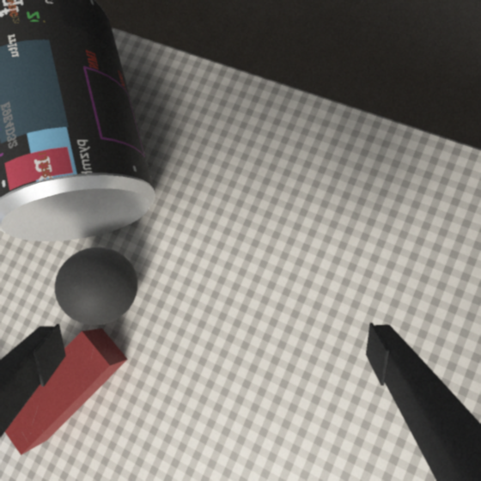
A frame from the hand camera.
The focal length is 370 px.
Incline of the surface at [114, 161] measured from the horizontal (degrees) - 55 deg
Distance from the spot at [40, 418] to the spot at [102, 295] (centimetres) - 7.3 centimetres
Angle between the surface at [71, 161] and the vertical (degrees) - 60 deg
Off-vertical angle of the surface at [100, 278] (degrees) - 55 deg
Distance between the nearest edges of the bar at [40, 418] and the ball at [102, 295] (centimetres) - 0.4 centimetres
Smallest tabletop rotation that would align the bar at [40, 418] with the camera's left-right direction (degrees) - 45 deg
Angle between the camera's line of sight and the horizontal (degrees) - 78 deg
